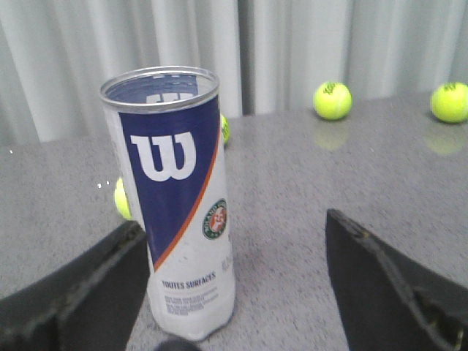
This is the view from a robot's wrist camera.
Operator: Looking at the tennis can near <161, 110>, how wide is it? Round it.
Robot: 6 centimeters
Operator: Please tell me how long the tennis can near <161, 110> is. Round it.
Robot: 21 centimeters
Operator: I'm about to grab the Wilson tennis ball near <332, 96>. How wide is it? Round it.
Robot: 7 centimeters
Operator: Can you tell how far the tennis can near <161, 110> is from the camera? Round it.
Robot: 19 centimeters
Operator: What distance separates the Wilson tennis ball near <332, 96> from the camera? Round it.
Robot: 63 centimeters
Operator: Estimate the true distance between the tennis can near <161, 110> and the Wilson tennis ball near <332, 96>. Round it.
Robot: 49 centimeters
